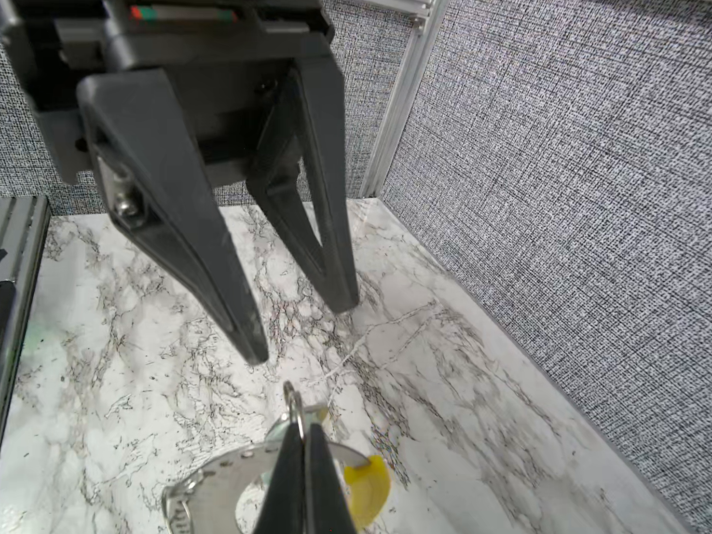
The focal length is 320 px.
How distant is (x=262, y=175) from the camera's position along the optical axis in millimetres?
138

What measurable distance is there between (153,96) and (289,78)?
0.153 feet

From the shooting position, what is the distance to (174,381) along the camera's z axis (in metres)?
0.371

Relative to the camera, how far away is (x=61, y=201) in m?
0.531

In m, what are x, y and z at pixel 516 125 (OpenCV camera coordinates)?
(0.273, -0.234, 0.610)

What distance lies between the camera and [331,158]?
0.111 meters

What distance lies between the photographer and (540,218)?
1.980 feet

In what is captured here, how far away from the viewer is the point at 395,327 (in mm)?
555

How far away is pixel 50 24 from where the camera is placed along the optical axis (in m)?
0.068

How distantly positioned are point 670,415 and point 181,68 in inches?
26.22

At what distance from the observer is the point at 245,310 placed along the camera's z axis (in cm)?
9.2

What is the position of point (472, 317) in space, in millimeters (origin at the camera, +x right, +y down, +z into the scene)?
(205, 85, 635)

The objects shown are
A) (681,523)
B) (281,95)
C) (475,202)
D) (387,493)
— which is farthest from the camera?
(475,202)

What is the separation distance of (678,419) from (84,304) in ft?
2.654

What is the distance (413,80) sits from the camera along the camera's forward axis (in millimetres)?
756

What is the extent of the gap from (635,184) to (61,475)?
0.751 m

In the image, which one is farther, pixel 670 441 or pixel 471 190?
pixel 471 190

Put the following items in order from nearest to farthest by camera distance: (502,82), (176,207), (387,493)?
(176,207), (387,493), (502,82)

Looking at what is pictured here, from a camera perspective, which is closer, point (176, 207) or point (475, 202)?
point (176, 207)

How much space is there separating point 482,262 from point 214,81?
2.197ft

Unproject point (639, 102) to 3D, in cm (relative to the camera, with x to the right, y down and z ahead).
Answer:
(36.6, -20.3, 48.2)

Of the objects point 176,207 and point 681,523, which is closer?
point 176,207

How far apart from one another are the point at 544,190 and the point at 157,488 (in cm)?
66.5
